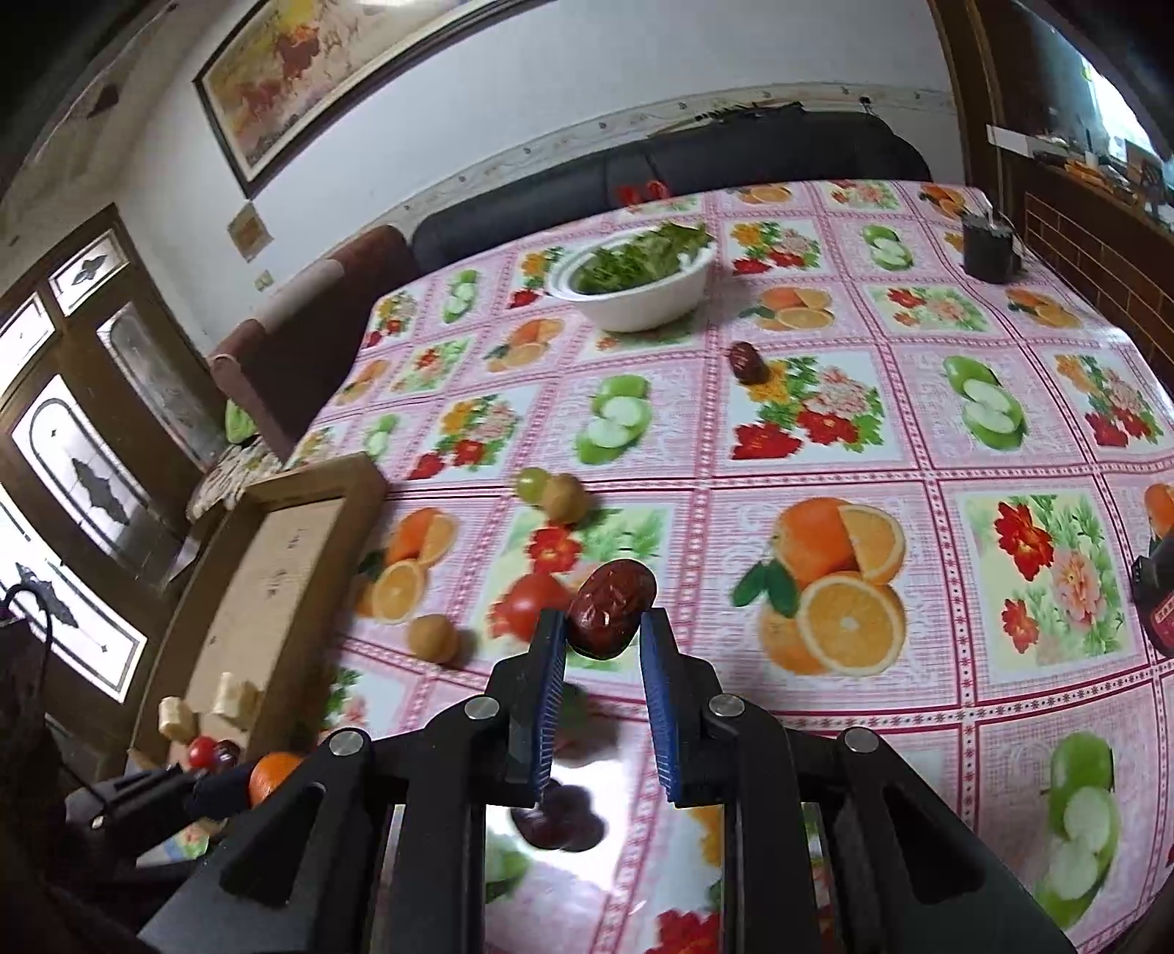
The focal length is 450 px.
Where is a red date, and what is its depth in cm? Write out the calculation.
Location: (613, 605)
Edges: (582, 654), (636, 561)
Span in the image = sqrt((636 - 582)**2 + (654 - 561)**2) = 108 px
Physical span ~ 3.1 cm
Depth = focal length * physical span / span in the image = 450 * 3.1 / 108 = 12.9 cm
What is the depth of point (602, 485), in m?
0.258
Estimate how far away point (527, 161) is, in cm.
131.6
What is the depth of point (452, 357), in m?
0.452
